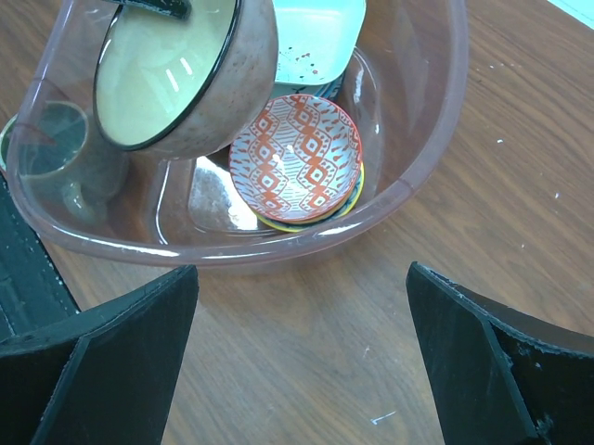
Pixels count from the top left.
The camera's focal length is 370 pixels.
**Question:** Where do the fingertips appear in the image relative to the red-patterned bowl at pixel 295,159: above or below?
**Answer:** Below

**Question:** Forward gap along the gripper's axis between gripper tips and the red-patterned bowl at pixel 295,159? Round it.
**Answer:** Around 20 centimetres

